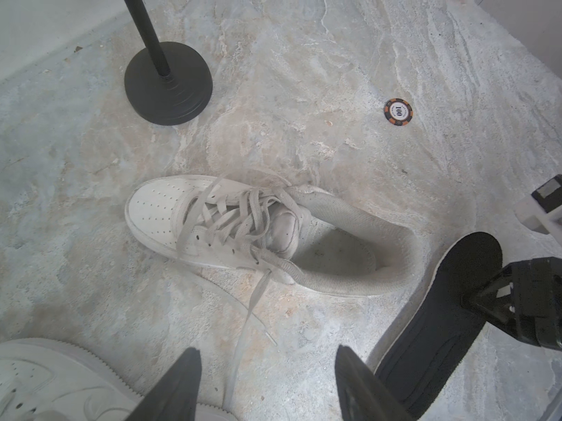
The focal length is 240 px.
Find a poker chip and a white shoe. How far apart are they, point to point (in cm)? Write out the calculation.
Poker chip: at (397, 108), depth ≈ 33.2 cm
White shoe: at (32, 379), depth ≈ 20.5 cm
Difference in the image plane ≈ 47.8 cm
Depth difference = 33.2 − 20.5 = 12.7 cm
Distance = √(difference in the image plane² + depth difference²) = √(47.8² + 12.7²) = 49.5 cm
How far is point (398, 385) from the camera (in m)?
0.251
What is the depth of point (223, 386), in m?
0.247
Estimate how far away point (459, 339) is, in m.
0.266
